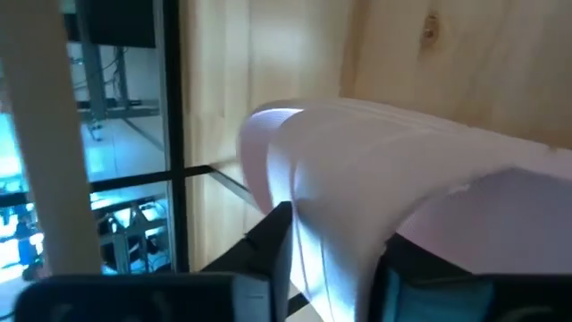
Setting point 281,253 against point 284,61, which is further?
point 284,61

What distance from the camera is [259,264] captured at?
0.060 m

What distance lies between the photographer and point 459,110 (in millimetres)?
133

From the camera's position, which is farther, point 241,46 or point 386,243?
point 241,46

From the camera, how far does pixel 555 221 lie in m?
0.111

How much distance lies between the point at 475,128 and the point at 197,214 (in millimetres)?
343

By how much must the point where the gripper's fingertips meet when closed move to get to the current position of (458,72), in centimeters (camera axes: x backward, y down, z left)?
(-2.2, -6.1, -6.8)

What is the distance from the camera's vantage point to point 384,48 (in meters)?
0.156

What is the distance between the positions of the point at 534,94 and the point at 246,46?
20.5 cm

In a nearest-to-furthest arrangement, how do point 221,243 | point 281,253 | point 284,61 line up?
point 281,253
point 284,61
point 221,243

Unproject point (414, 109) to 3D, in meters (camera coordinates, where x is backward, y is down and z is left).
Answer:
(-0.150, -0.028, -0.065)

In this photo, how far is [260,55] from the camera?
23.7 cm

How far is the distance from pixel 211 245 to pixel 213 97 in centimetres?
18.7

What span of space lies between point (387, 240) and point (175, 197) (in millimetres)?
368

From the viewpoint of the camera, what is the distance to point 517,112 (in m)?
0.118

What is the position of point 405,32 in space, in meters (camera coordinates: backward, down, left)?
(-0.147, -0.067, -0.060)

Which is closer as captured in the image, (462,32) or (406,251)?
(406,251)

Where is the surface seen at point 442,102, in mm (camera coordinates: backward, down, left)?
(-139, -29, -74)

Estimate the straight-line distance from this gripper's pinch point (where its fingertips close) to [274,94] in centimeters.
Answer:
14.5

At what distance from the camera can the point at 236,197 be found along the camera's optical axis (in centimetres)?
30.3

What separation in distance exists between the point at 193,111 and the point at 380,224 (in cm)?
31.6

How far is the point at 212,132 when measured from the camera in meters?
0.321

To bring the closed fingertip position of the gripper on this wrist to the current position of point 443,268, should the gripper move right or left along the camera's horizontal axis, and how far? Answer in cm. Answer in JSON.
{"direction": "right", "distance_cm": 2.2}

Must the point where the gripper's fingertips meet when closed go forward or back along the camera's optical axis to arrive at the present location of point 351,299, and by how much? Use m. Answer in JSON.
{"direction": "back", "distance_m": 0.029}

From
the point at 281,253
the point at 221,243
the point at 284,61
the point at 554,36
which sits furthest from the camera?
the point at 221,243

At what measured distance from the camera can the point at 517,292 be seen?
35 millimetres

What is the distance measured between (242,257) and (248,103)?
0.695ft
